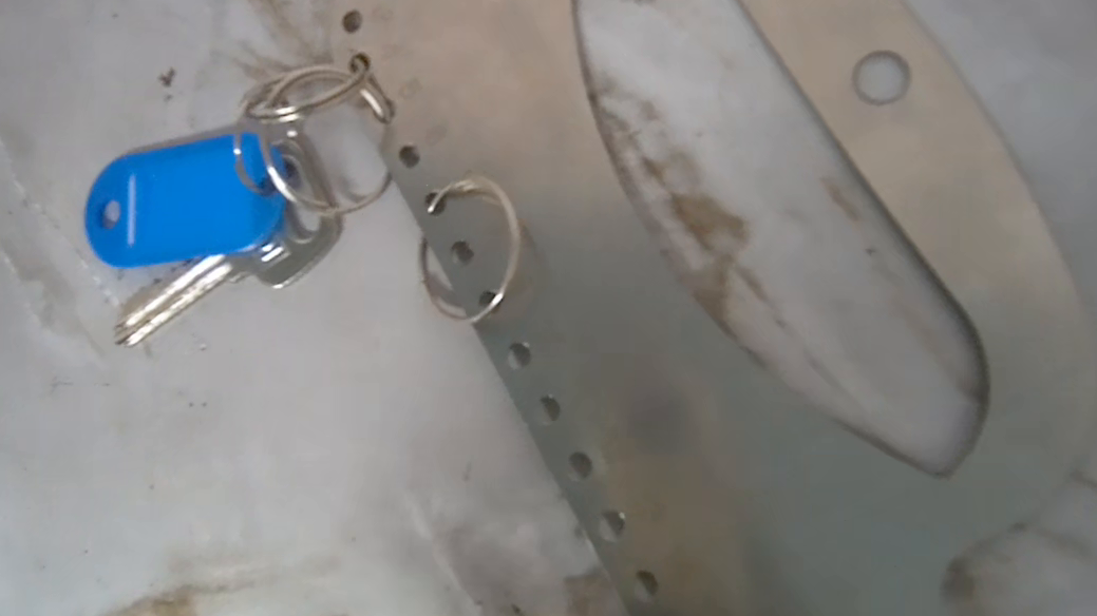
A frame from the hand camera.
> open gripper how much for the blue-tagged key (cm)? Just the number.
2.3
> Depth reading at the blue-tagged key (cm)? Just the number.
14.2
